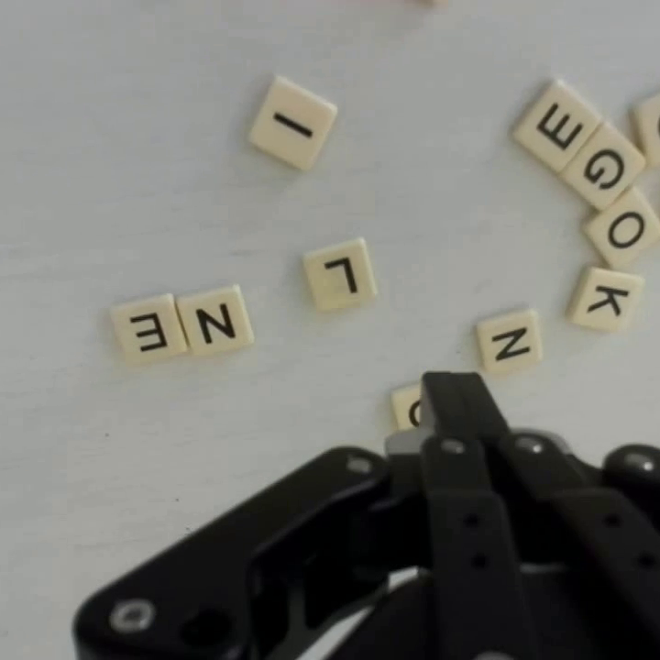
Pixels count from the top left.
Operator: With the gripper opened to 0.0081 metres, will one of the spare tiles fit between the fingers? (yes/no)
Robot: no
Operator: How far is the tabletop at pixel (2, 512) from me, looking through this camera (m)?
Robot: That's 0.220 metres.
